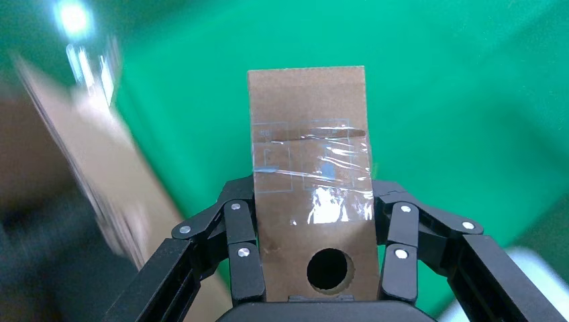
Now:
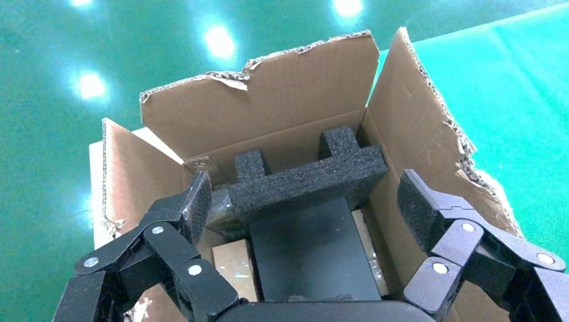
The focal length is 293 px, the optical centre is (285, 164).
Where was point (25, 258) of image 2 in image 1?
out of view
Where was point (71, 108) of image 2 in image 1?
out of view
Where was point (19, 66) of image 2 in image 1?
out of view
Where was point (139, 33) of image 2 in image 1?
out of view
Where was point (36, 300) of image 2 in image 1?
out of view
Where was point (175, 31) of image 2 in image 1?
out of view
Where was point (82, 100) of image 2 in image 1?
out of view
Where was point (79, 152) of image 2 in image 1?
out of view
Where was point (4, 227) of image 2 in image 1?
out of view
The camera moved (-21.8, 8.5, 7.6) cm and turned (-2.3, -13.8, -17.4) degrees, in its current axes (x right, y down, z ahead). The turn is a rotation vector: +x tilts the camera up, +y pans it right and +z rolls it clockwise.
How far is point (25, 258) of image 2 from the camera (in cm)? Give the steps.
In image 1: out of view, so can't triangulate
Estimated depth ≈ 36.3 cm
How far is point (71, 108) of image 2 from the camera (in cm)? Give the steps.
In image 1: out of view, so can't triangulate
Estimated depth ≈ 40.8 cm
